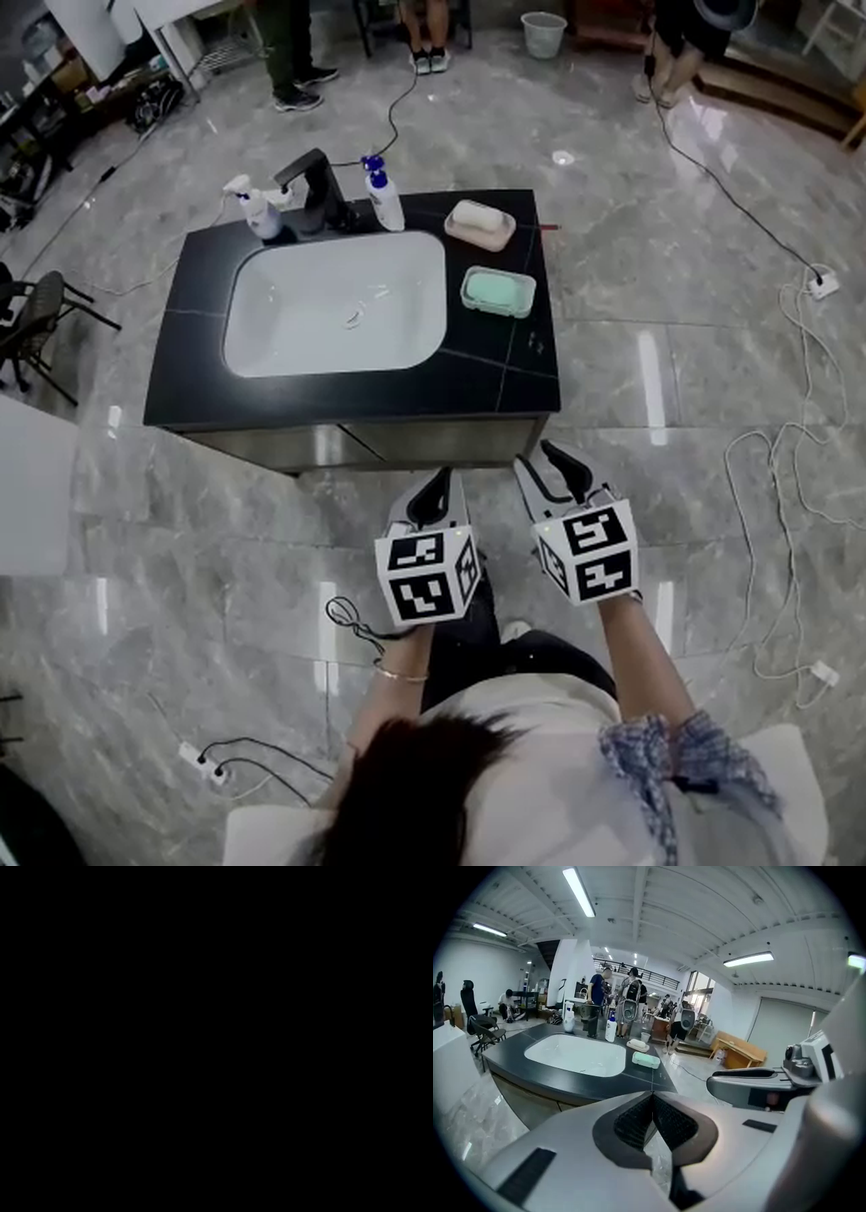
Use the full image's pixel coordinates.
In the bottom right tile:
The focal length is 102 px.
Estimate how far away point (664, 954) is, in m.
2.459
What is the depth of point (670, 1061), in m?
2.238
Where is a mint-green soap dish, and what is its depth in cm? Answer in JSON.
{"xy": [645, 1059], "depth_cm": 43.6}
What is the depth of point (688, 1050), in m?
3.010
